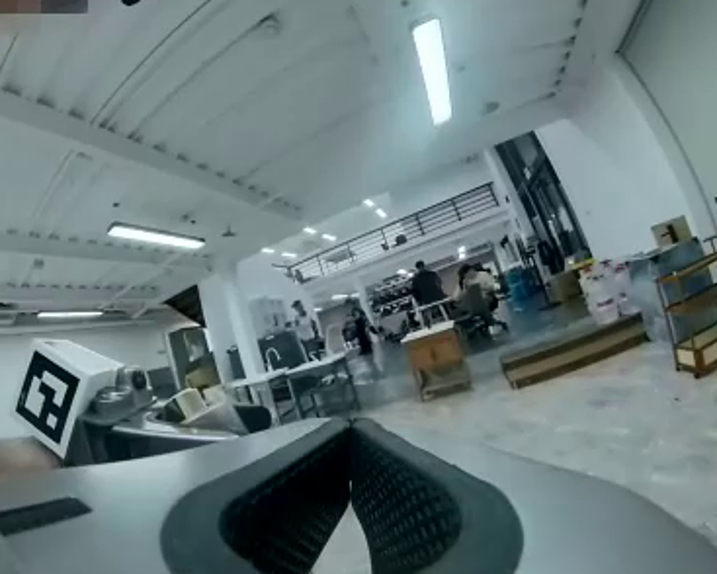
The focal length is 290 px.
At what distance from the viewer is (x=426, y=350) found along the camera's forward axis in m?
3.306

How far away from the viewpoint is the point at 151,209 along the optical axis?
283.7 cm

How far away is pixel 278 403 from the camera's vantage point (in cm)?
427.7

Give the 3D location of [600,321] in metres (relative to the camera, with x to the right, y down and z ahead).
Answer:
(2.750, 0.407, 2.809)

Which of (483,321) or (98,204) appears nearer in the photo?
(98,204)

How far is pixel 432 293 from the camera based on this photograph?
4578 mm

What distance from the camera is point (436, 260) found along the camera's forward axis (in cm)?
540.9

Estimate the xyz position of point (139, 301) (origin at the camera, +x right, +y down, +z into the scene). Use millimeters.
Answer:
(-4027, 299, 4656)

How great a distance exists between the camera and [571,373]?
96.74 inches

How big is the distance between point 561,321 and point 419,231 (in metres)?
2.835

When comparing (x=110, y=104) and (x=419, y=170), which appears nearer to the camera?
(x=110, y=104)

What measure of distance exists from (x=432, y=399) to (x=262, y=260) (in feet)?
11.443

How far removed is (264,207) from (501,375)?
11.701 feet

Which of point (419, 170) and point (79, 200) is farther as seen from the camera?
point (419, 170)

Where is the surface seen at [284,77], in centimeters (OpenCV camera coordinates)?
(-54.5, -156.1, 185.6)

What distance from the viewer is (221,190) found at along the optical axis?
2730mm

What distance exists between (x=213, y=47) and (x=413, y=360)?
3.425 meters

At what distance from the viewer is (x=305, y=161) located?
3.068m

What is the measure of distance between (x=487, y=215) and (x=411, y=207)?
1481 mm

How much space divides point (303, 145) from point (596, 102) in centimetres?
323.2

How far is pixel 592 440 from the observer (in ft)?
4.590

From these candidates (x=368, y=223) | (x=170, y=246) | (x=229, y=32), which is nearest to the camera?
(x=229, y=32)

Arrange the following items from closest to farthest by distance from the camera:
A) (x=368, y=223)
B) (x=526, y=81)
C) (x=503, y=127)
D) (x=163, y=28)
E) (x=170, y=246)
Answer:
(x=163, y=28) < (x=526, y=81) < (x=503, y=127) < (x=170, y=246) < (x=368, y=223)
